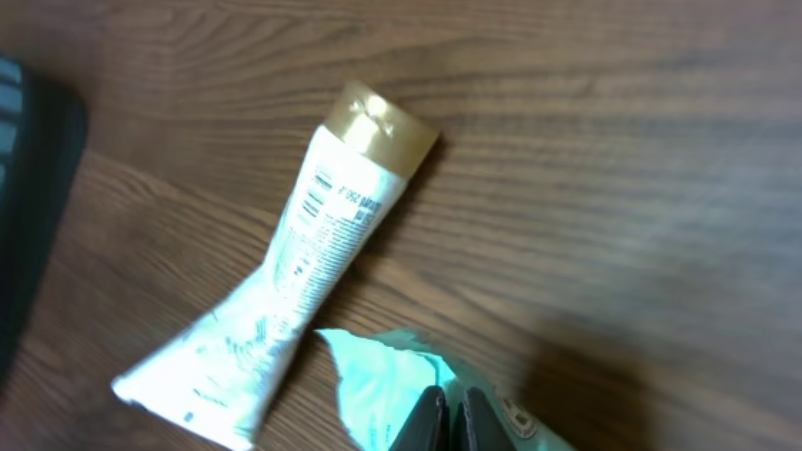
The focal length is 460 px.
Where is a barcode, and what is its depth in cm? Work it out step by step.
Pixel: (318, 189)
Opposite edges: (307, 212), (328, 173)
Apparent size = sqrt((328 - 307)^2 + (212 - 173)^2) = 44 px
True size: about 1.9 cm
Depth = focal length * true size / apparent size = 460 * 1.9 / 44 = 19.9 cm
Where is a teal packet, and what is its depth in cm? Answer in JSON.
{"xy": [391, 366], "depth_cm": 10.8}
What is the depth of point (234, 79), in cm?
30.6
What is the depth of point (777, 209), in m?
0.165
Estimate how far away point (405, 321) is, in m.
0.228
